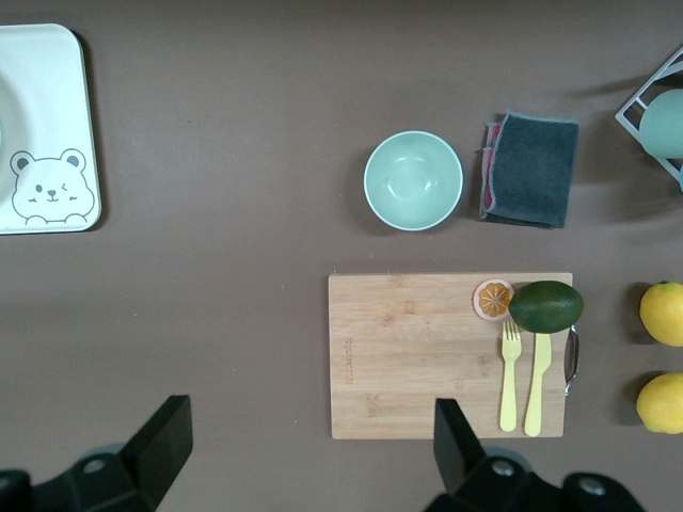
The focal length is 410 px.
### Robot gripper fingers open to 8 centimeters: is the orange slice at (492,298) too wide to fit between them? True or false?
false

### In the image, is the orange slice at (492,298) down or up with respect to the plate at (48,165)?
down

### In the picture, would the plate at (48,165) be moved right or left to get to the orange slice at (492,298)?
right

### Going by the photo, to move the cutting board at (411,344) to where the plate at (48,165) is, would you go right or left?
left

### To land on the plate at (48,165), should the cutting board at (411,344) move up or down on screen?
up

